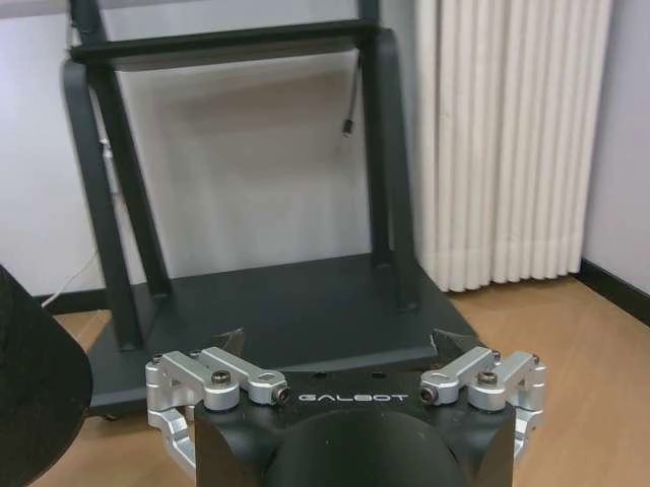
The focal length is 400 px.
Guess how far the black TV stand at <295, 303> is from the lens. 83.2 centimetres
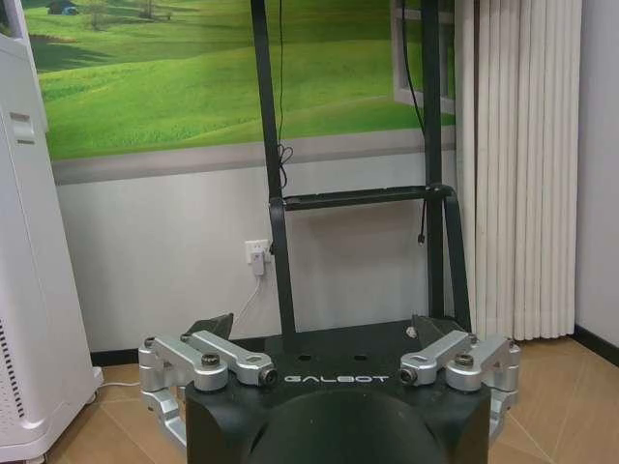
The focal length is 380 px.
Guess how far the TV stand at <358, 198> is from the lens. 105.1 centimetres
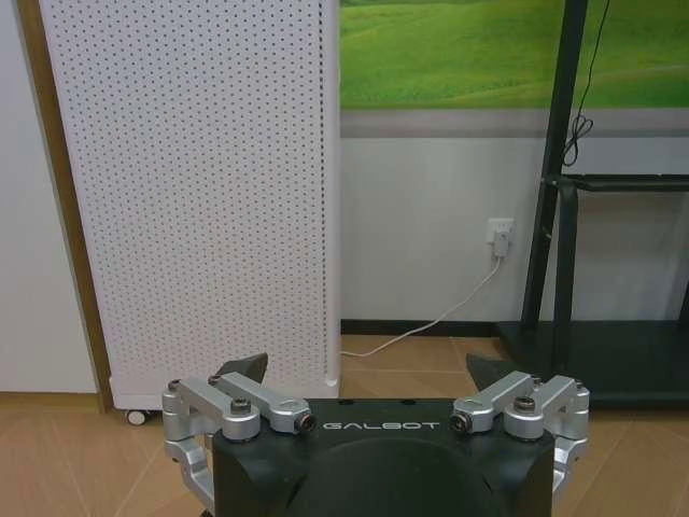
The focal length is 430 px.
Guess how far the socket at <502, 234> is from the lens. 139.7 centimetres
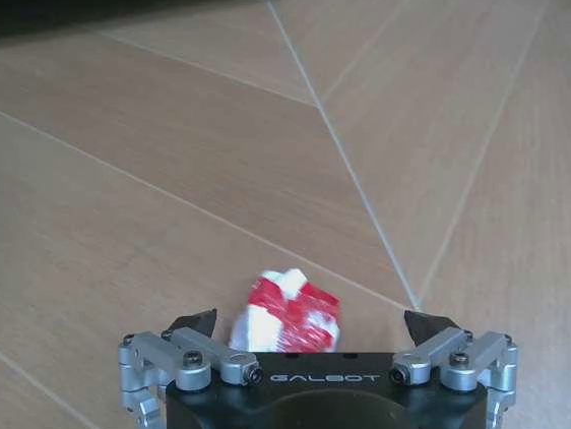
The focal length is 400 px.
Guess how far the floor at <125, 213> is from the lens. 28.8 centimetres
